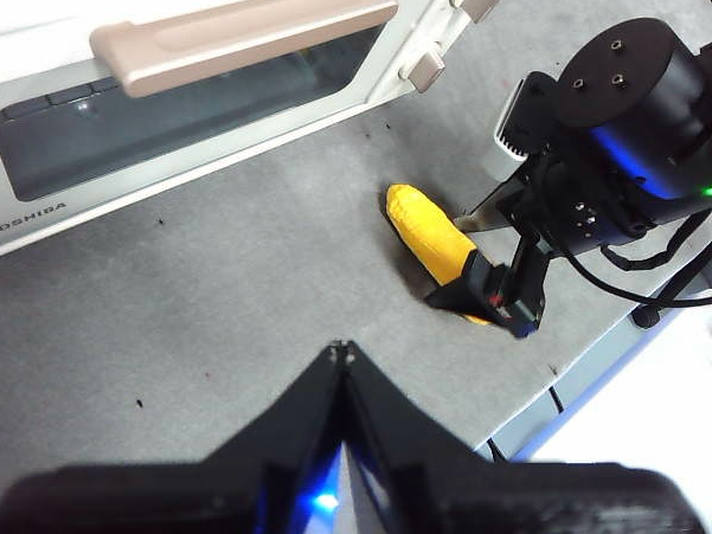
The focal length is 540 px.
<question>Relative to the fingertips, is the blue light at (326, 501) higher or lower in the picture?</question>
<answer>lower</answer>
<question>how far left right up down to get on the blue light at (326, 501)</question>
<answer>0.4 cm left, 0.6 cm down</answer>
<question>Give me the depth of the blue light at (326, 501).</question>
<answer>around 9.8 cm</answer>
